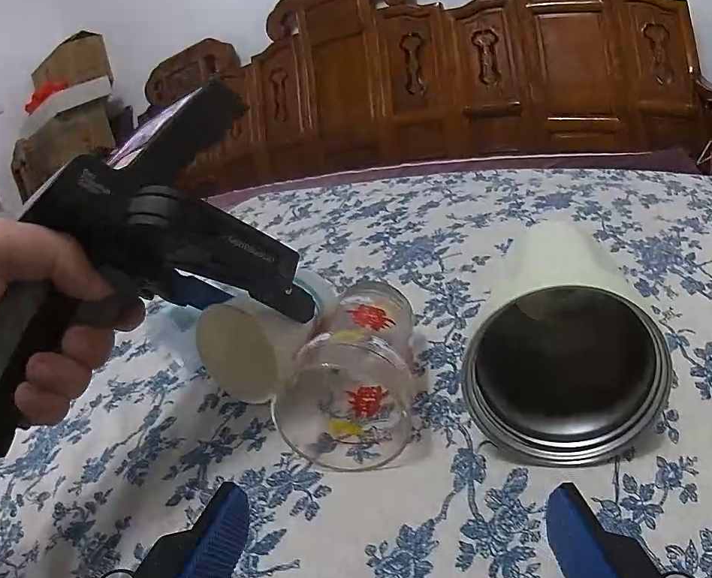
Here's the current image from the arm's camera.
(1) What is the distance between the camera and the spot at pixel (195, 508)? Measure in centimeters.
Solution: 22.1 centimeters.
(2) What distance is the spot at pixel (632, 477) from the camera at? Measure in centimeters.
Solution: 16.8 centimeters.
(3) What distance separates the spot at pixel (414, 213) from the camera? Measure in centimeters.
Solution: 54.9 centimeters.
(4) So which is further, the spot at pixel (420, 495) or the spot at pixel (171, 351)?
Solution: The spot at pixel (171, 351).
(5) For this image, is the camera closer to the spot at pixel (519, 288) or not, when compared with the spot at pixel (47, 98)?
Solution: Yes.
(6) Find the real distance, not the image one, between the spot at pixel (519, 288) and the spot at pixel (47, 98). Measure in centimeters.
Solution: 217.6 centimeters.
